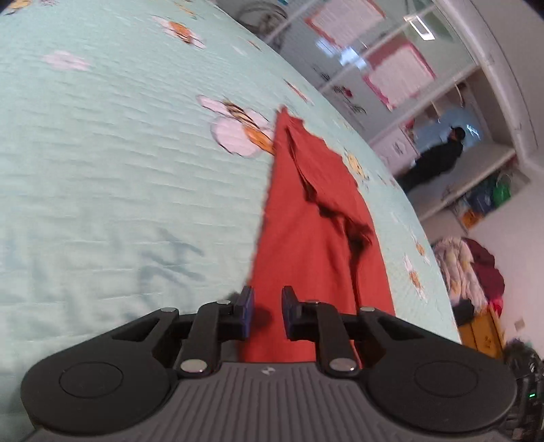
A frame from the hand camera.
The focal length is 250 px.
Between the red garment @ x=316, y=217 and the bed @ x=101, y=170, which is at greater depth?
The red garment
Please estimate how far the spot at x=85, y=156 lies from the bed @ x=101, y=170.
0.6 in
Check whether the distance from the camera to the spot at x=319, y=293 is below 20 in. Write 1 for yes and 0 for no.
1
Give me the depth of the spot at x=142, y=213.
5.5 in
depth of the spot at x=274, y=328
5.7 in
In the actual world, the red garment @ x=316, y=217 is how far from the spot at x=111, y=375?
9.7 in
Quick one: depth of the spot at x=157, y=334?
2.8 in
camera to the spot at x=111, y=375 distance pls
2.0 in
